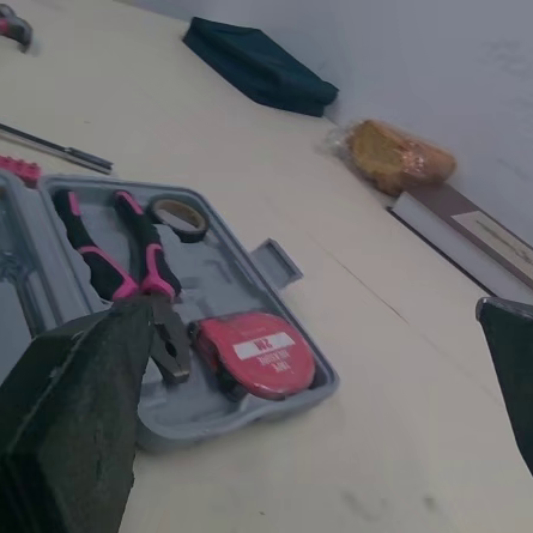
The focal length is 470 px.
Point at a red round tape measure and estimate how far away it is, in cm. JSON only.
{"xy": [254, 347], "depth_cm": 25.1}
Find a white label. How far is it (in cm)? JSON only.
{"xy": [485, 228], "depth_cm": 61.6}
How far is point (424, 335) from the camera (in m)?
0.40
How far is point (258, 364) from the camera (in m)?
0.24
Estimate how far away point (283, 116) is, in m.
0.72
